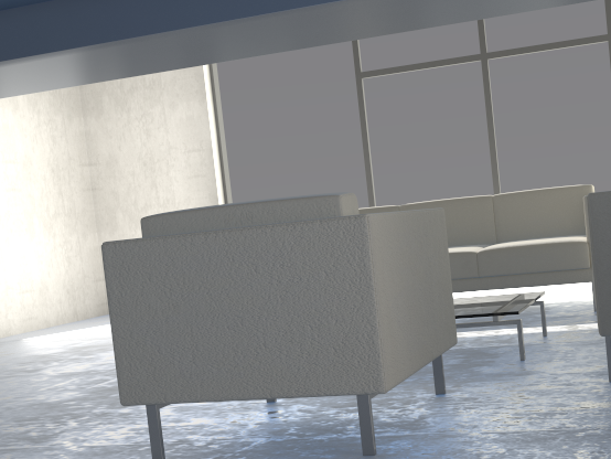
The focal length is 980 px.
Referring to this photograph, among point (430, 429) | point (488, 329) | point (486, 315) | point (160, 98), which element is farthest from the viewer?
point (160, 98)

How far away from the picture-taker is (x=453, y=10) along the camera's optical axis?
692 mm

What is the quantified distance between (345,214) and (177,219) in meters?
0.46

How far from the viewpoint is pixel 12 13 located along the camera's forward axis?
73 cm

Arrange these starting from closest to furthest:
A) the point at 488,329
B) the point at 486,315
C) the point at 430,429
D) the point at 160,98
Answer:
the point at 430,429 < the point at 486,315 < the point at 488,329 < the point at 160,98

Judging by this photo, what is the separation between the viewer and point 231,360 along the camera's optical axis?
249 centimetres

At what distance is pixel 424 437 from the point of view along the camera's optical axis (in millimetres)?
2514

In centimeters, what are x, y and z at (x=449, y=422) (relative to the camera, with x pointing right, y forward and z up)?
(40, 266, -53)

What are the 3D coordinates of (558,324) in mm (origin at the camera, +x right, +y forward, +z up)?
(1186, 4501, -446)

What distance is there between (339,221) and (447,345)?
0.77 meters

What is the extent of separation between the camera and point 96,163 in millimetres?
8649

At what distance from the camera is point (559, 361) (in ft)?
11.4

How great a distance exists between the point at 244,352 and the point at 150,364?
27 cm

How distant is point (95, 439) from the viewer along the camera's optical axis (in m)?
3.01

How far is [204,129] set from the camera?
27.1 feet

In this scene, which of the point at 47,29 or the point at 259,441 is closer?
the point at 47,29

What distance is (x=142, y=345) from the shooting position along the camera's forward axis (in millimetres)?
2585

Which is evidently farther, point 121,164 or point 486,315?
point 121,164

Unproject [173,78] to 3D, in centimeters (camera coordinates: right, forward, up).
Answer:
(-109, 834, 125)

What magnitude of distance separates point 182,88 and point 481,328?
14.4 feet

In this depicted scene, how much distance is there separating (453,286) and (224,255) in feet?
9.27

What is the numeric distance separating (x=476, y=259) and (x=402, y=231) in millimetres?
2557

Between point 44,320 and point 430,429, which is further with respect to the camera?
point 44,320
